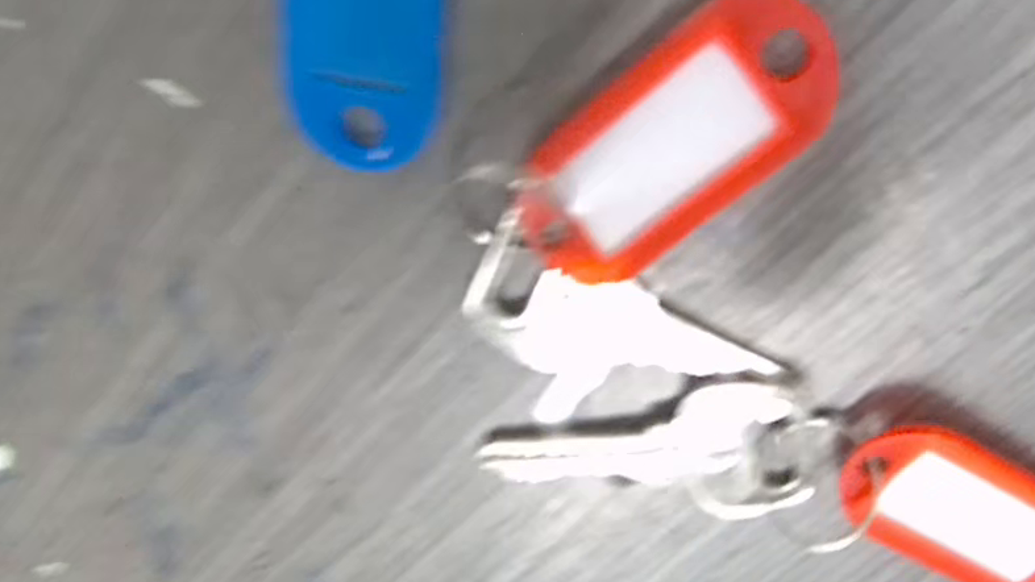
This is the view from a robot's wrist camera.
Operator: What's the grasp width for the red-tagged key seen at 720,103?
Robot: 0.9 inches or so.
Operator: Depth reading at the red-tagged key seen at 720,103?
Robot: Looks like 4.6 inches.
Operator: real length of the red-tagged key seen at 720,103?
Robot: I'd put the red-tagged key seen at 720,103 at 1.9 inches.
